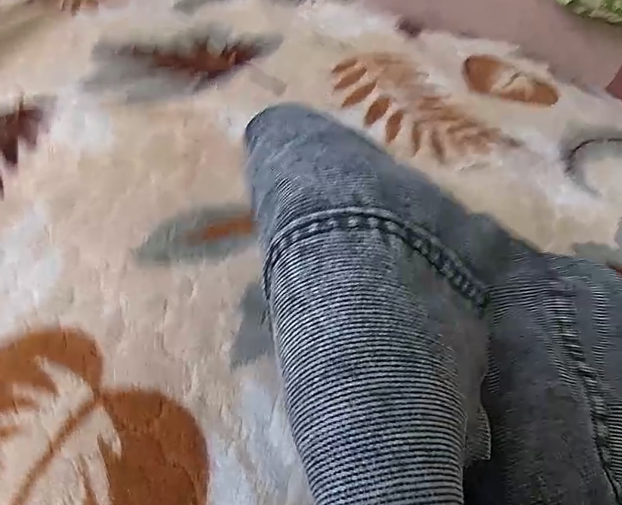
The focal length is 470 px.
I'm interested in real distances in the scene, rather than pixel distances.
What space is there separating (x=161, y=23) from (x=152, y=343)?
1.029 feet

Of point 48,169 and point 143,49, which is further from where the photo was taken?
point 143,49

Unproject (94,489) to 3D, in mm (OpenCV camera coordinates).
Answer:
(-77, 73, 131)

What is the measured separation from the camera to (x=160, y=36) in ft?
1.134

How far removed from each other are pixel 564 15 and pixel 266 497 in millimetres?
680

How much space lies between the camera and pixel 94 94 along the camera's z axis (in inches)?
10.83

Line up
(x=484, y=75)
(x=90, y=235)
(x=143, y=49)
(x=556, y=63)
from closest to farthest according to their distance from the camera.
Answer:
1. (x=90, y=235)
2. (x=143, y=49)
3. (x=484, y=75)
4. (x=556, y=63)

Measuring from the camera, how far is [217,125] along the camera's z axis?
0.274m

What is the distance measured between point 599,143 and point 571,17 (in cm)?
25.6

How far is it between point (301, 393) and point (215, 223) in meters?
0.145

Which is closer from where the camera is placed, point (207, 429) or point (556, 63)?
point (207, 429)

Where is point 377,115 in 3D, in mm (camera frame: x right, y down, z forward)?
(44, -100, 326)

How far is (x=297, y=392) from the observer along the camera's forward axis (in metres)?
0.093

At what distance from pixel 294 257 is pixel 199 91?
0.228m

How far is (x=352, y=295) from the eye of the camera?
0.327ft

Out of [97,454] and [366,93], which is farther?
[366,93]

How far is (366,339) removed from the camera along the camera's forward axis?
0.092 m

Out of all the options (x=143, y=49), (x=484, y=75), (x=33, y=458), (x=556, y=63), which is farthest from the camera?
(x=556, y=63)

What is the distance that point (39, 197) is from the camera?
21.1 centimetres

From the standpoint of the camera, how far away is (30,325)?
0.166 meters

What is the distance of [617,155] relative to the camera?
41.9cm

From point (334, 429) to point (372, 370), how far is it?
14 millimetres

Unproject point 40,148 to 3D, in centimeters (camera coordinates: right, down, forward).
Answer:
(-15.7, -6.7, 23.3)
